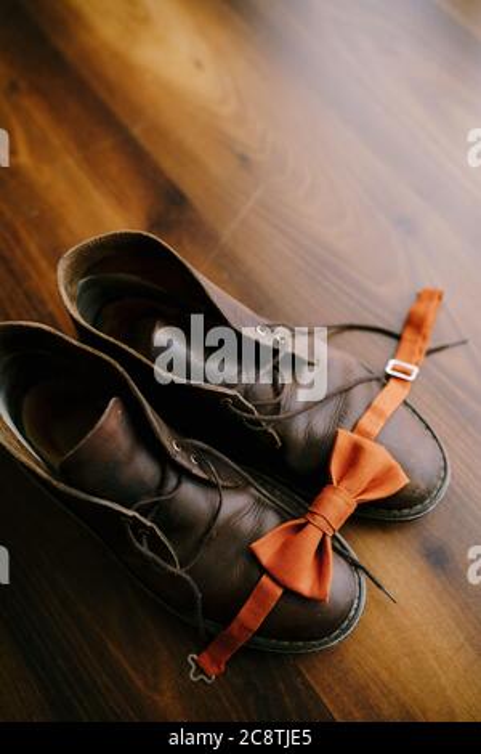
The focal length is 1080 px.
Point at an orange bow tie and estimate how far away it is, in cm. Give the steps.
Position in the image: (327, 515)
Opposite edges: (278, 583), (380, 445)
Span in pixels = √((380 - 278)² + (583 - 445)²) = 172 px
True span ≈ 10.9 cm
Depth = focal length × true span / span in pixels = 1080 × 10.9 / 172 = 68.4 cm
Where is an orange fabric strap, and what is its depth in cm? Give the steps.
Position in the image: (335, 501)
Opposite edges: (214, 677), (441, 292)
Span in pixels = √((441 - 214)² + (677 - 292)²) = 447 px
True span ≈ 28.4 cm
Depth = focal length × true span / span in pixels = 1080 × 28.4 / 447 = 68.6 cm
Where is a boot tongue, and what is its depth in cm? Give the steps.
Position in the image: (114, 459)
Opposite edges: (85, 435), (153, 494)
Span in pixels = √((153 - 85)² + (494 - 435)²) = 90 px
True span ≈ 5.4 cm
Depth = focal length × true span / span in pixels = 1080 × 5.4 / 90 = 64.8 cm
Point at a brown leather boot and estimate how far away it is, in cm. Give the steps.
Position in the image: (239, 411)
Opposite edges: (63, 260), (438, 501)
Span in pixels = √((438 - 63)² + (501 - 260)²) = 446 px
True span ≈ 29.3 cm
Depth = focal length × true span / span in pixels = 1080 × 29.3 / 446 = 71.0 cm
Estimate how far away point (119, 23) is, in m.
0.898
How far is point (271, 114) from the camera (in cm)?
86.0
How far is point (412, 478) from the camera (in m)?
0.707
